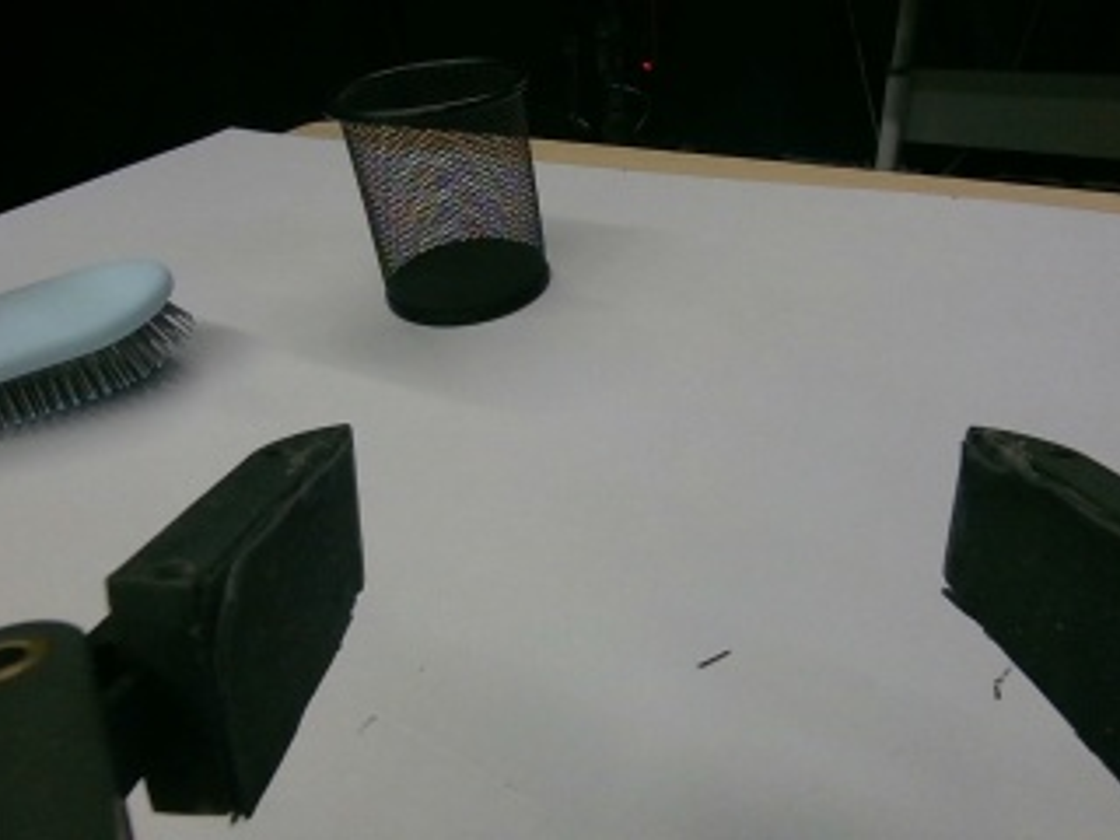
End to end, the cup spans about 12.2 cm.
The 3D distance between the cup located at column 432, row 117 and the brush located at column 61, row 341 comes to 17.3 cm.
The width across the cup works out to 7.3 cm.
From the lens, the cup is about 29.7 cm away.
